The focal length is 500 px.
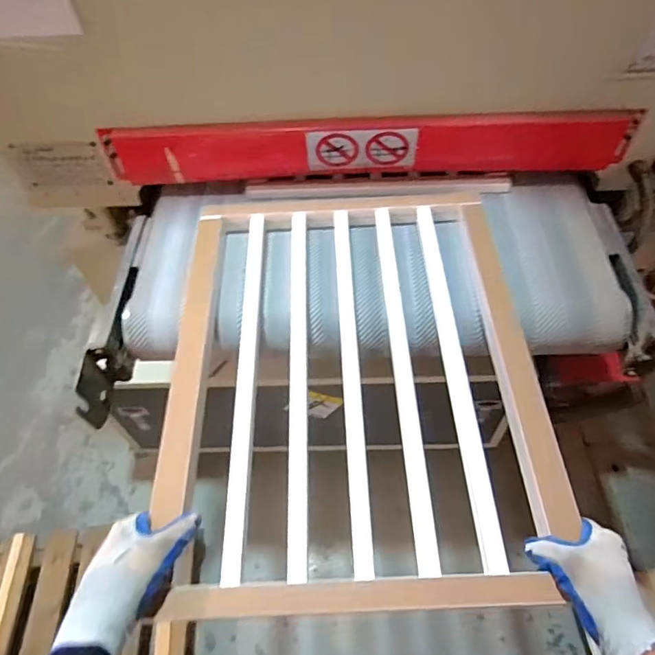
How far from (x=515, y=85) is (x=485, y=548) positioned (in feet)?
2.646

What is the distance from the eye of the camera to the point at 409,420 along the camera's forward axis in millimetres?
634

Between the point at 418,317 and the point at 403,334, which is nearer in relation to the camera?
the point at 403,334

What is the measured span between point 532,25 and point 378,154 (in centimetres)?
33.3

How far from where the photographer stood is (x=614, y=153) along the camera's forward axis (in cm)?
91.1

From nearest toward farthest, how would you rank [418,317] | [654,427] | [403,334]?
[403,334], [418,317], [654,427]

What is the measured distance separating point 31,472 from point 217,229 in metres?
1.380

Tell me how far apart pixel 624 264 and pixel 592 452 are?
0.952 meters

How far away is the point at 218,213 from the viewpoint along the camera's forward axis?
875 millimetres

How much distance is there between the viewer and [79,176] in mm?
956

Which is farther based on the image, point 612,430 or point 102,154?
point 612,430

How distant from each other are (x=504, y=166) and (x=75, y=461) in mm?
1554

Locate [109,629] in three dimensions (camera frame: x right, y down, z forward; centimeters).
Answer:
(-19.3, 26.8, 44.7)

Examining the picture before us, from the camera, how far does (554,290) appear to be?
31.50 inches

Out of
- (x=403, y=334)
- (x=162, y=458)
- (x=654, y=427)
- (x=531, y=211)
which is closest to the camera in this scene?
(x=162, y=458)

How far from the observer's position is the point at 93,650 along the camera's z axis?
43.3 cm

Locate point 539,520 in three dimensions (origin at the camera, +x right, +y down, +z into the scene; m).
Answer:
(0.236, 0.215, 0.563)

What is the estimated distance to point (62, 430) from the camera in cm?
171.2

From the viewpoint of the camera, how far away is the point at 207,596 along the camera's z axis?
0.517m

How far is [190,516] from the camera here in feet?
1.812

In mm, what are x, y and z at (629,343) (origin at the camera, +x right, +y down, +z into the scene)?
(491, 26, 822)

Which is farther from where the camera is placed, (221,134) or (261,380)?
(221,134)

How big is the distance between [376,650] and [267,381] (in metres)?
0.967
